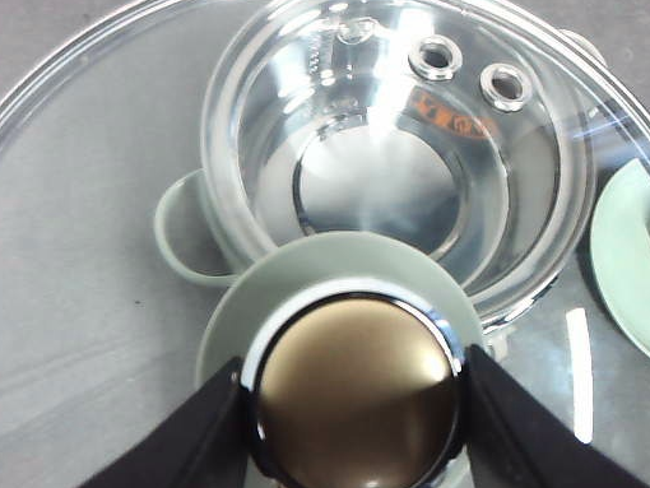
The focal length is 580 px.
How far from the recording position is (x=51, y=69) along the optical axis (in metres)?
0.16

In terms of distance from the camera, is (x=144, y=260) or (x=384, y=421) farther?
(x=144, y=260)

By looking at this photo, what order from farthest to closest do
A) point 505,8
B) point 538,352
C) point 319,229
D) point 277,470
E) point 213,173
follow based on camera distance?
point 538,352 > point 319,229 > point 213,173 > point 505,8 > point 277,470

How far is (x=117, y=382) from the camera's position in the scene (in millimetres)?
440

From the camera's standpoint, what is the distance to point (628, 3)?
557mm

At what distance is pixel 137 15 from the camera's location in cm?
16.0

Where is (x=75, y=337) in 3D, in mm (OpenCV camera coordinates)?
(-184, 69, 448)

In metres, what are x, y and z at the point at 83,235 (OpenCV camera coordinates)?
(-0.188, -0.007, 0.469)

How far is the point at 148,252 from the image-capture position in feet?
1.53

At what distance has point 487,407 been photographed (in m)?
0.09

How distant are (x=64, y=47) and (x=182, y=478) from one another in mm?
130

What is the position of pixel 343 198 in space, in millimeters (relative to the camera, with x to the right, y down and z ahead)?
(13, -33, 418)

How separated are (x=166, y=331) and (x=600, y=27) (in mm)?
489

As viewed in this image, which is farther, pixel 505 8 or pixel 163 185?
pixel 163 185

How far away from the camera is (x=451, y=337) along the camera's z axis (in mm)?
106

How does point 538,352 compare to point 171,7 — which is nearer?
point 171,7

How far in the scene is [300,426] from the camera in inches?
3.86

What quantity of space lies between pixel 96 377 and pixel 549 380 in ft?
1.13

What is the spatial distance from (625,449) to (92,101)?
51.5 cm

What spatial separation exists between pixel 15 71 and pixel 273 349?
0.50 metres

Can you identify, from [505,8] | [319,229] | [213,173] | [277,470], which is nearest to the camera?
[277,470]

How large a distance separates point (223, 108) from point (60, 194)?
239 millimetres

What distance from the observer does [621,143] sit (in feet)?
0.58
